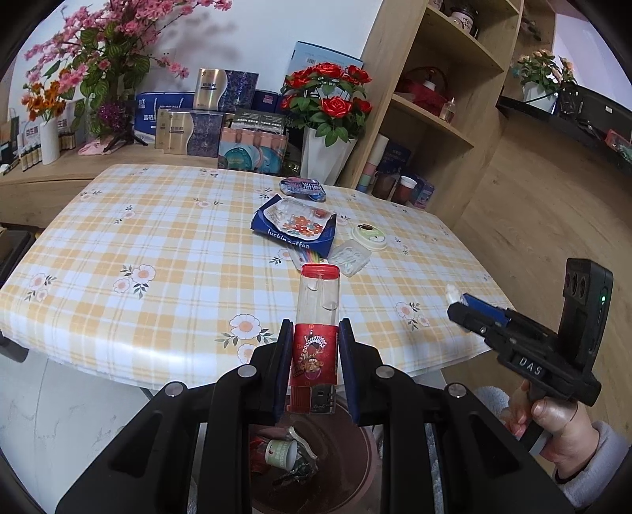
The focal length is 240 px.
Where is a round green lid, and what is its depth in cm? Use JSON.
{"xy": [369, 236], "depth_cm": 52.2}
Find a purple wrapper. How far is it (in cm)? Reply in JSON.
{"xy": [303, 187], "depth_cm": 61.7}
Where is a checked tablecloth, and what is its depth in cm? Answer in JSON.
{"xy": [158, 253], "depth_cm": 32.6}
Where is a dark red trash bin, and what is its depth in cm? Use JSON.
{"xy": [356, 467], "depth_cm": 34.0}
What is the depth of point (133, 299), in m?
0.253
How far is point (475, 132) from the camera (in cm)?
68.7
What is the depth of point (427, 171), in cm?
96.3
